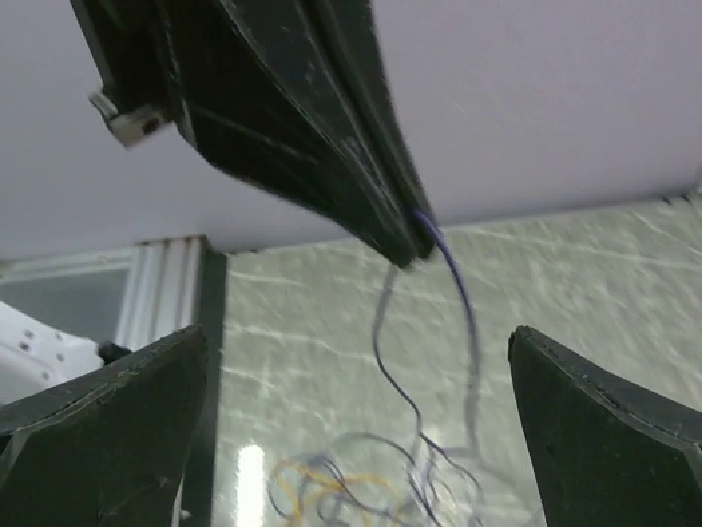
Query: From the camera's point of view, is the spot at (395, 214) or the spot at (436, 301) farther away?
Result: The spot at (436, 301)
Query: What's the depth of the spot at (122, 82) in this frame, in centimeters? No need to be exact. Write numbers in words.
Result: Sixteen centimetres
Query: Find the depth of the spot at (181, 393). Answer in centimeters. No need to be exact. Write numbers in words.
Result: Thirteen centimetres
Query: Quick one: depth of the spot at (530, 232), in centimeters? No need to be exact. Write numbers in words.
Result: Seventy-two centimetres
